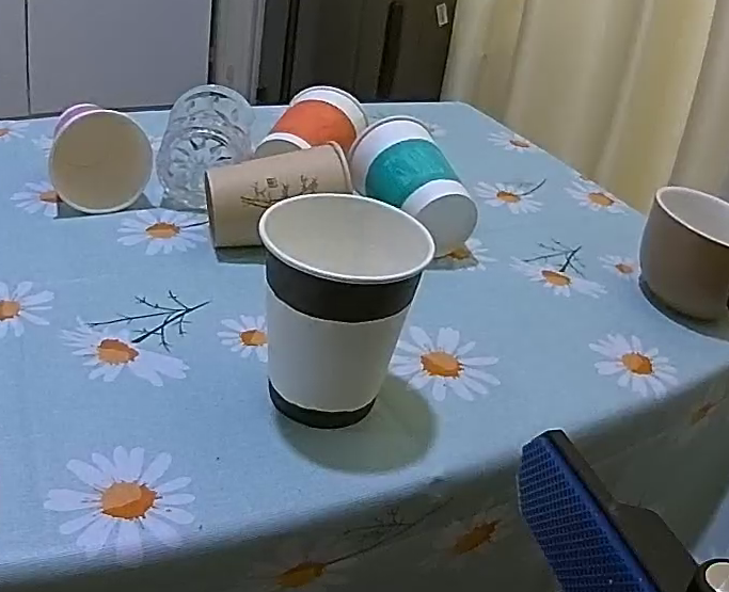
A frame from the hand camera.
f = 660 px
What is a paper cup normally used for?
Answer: Holding drinks
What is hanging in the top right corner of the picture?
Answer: A pale yellow curtain
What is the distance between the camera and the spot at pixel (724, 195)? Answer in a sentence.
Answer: The range from the camera to the spot at pixel (724, 195) is 0.924 metres.
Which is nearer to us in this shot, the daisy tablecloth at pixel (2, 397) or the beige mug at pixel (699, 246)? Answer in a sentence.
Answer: The daisy tablecloth at pixel (2, 397) and the beige mug at pixel (699, 246) differ in depth, and the closer of them is the daisy tablecloth.
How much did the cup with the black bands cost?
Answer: Can't tell from the photo
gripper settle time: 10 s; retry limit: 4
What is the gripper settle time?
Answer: 10 s
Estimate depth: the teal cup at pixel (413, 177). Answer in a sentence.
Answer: From where the picture was taken, the teal cup at pixel (413, 177) is about 0.443 metres away.
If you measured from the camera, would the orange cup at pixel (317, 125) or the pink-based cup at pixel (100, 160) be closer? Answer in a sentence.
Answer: From the camera's viewpoint, the closer of the orange cup at pixel (317, 125) and the pink-based cup at pixel (100, 160) is the pink-based cup.
